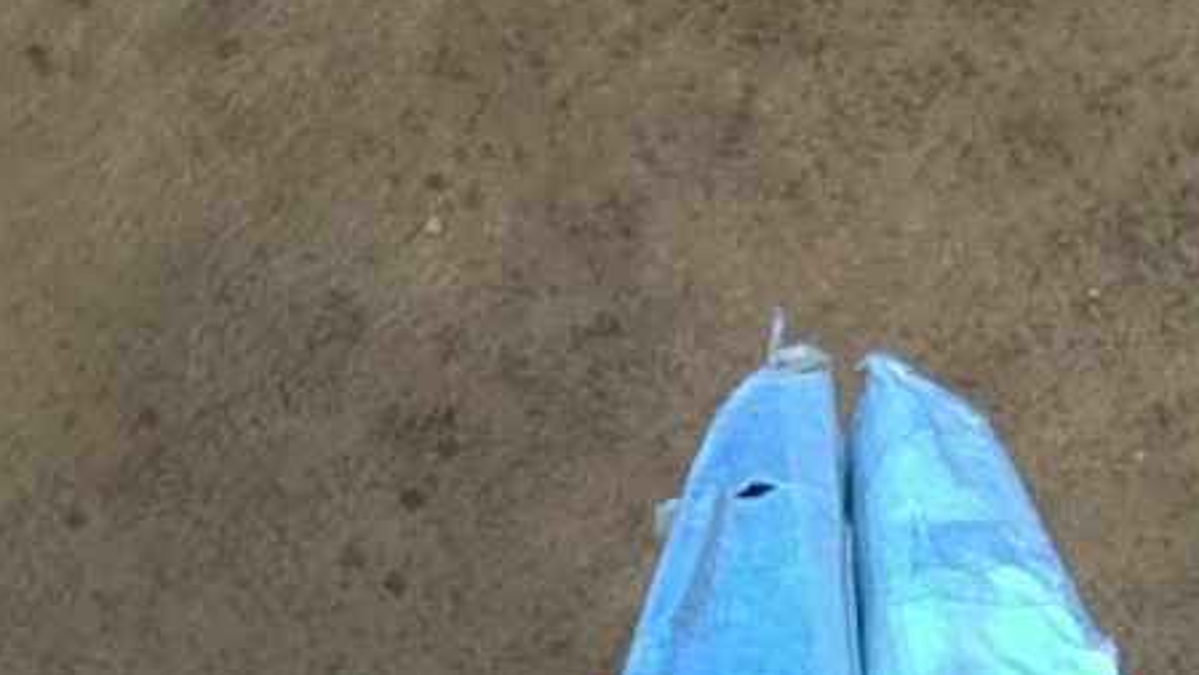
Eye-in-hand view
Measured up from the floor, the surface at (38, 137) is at 0.0 centimetres.
